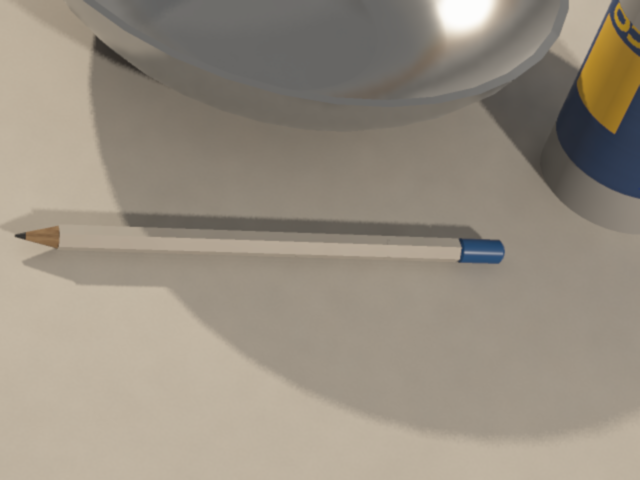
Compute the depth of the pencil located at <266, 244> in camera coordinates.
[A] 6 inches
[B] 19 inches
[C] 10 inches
B
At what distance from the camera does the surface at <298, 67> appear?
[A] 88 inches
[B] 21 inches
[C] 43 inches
B
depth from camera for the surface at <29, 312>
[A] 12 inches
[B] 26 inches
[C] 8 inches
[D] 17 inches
D
